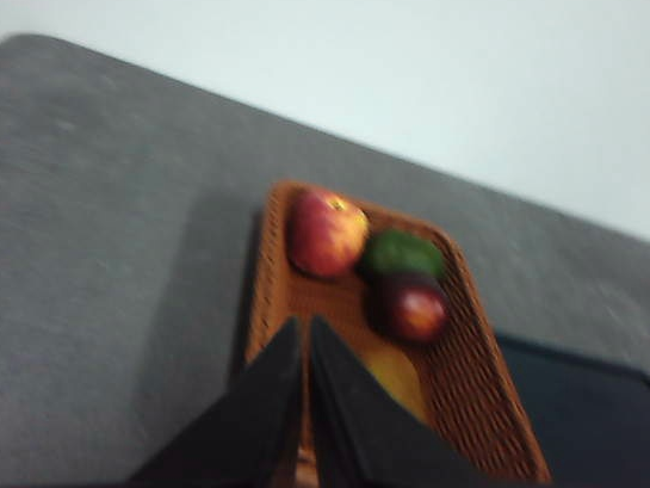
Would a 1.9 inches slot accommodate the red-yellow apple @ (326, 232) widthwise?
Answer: no
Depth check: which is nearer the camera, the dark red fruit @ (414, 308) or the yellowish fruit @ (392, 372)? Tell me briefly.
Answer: The closer one is the yellowish fruit.
